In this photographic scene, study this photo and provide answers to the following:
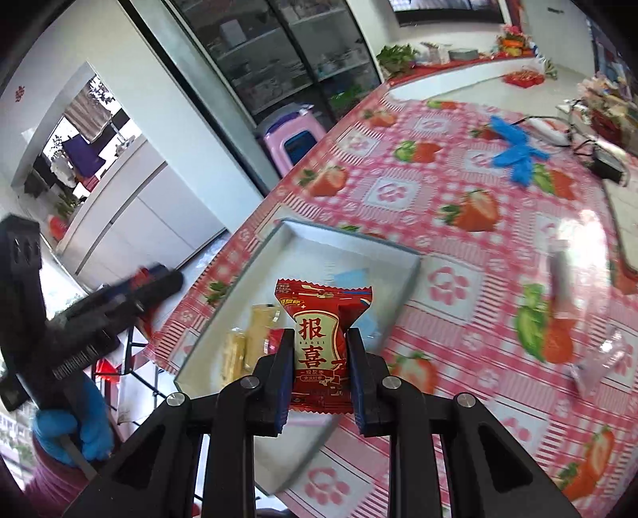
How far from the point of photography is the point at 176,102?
0.717 m

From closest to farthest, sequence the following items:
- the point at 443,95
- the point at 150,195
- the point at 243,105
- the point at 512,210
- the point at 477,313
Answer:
the point at 477,313 < the point at 512,210 < the point at 150,195 < the point at 243,105 < the point at 443,95

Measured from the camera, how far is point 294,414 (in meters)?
0.216

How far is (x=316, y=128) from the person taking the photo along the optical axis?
1.065 metres

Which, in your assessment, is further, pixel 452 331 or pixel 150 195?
pixel 150 195

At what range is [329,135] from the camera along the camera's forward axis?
1.313 feet

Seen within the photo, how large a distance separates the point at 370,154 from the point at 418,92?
63.01 inches

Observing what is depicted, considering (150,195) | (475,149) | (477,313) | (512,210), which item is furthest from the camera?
(150,195)

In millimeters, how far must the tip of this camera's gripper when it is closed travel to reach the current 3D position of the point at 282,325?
158

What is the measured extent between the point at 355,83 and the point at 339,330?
172.9cm

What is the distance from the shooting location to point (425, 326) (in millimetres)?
219

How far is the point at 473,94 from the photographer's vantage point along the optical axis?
4.362 feet

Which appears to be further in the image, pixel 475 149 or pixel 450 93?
pixel 450 93

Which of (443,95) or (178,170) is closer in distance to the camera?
(178,170)

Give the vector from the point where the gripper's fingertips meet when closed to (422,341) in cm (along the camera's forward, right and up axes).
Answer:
(8.4, 9.5, -2.9)

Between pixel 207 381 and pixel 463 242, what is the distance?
1.190ft

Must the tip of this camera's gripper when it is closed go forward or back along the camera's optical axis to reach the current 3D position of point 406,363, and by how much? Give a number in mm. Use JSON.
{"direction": "forward", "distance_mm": 79}

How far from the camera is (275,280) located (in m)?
0.325

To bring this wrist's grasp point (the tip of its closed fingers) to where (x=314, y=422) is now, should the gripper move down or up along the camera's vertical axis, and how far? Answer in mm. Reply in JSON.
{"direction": "down", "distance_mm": 108}

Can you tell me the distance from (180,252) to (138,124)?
0.838 metres

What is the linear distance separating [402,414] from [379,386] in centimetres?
1.6

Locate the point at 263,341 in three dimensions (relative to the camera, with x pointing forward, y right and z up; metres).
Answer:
(0.265, -0.065, -0.077)

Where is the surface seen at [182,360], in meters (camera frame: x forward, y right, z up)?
(0.309, -0.207, -0.131)

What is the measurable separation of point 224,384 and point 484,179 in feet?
1.418

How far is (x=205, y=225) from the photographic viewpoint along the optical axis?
131.8 centimetres

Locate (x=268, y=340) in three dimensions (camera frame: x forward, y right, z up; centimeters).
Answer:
(26.3, -5.9, -7.5)

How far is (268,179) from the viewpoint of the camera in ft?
3.789
